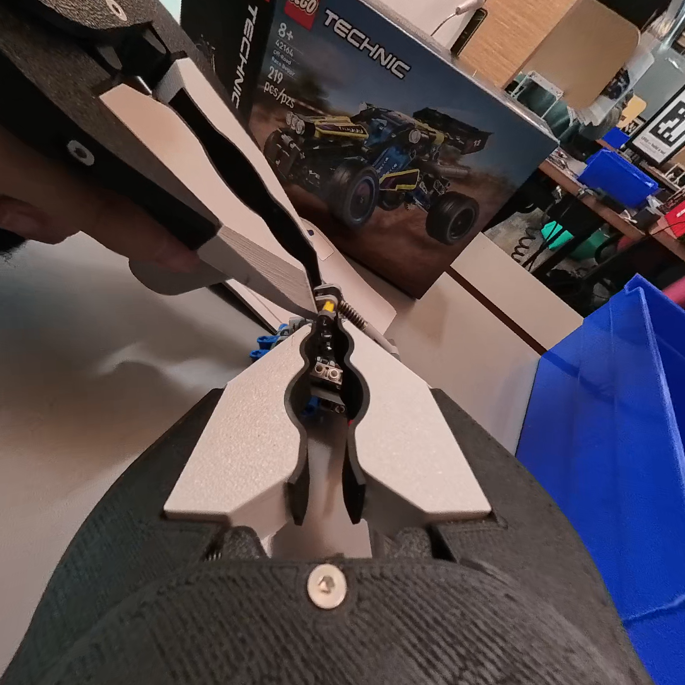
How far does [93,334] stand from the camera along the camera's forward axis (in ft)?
0.517

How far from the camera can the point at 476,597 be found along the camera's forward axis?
0.158 feet

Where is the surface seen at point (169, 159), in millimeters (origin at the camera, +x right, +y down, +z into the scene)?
(-50, -52, 96)

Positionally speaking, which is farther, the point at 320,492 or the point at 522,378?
the point at 522,378

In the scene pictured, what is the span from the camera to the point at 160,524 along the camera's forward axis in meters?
0.058

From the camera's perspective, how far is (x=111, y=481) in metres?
0.126

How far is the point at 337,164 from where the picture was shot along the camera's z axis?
0.254 m

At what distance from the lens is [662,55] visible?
4.303m

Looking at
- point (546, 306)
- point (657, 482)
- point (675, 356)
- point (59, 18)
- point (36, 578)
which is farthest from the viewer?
point (546, 306)

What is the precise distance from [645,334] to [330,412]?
0.198 metres

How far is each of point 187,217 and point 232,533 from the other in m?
0.087

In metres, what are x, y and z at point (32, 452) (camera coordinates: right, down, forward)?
(-0.120, 0.043, 0.120)

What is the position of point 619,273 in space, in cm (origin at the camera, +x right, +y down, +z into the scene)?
(119.3, -29.2, 152.7)

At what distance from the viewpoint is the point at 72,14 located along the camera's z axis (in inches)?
3.11

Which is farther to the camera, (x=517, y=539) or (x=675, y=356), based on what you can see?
(x=675, y=356)

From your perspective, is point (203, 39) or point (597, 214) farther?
point (597, 214)

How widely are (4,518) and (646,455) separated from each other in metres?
0.245

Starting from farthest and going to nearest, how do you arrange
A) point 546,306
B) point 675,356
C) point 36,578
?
1. point 546,306
2. point 675,356
3. point 36,578

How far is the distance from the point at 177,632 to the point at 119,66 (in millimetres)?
132

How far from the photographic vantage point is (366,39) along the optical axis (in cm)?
20.8

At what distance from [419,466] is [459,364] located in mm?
226

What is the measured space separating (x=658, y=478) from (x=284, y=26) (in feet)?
1.003

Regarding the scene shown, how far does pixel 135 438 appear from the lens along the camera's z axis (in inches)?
5.49
